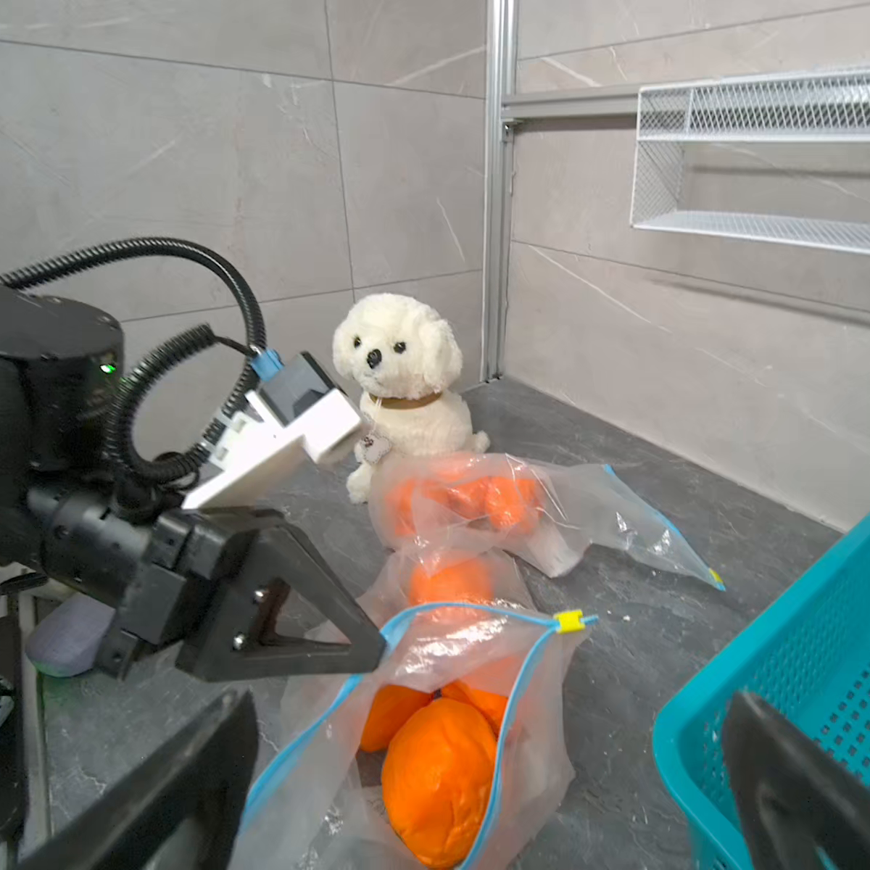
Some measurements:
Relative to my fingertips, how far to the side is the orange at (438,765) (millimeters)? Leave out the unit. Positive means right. -36
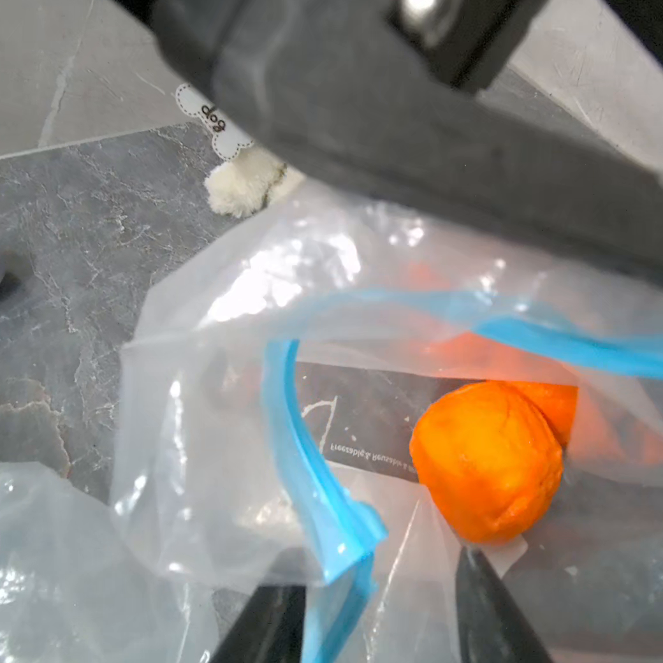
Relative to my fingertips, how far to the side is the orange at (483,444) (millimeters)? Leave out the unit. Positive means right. 38
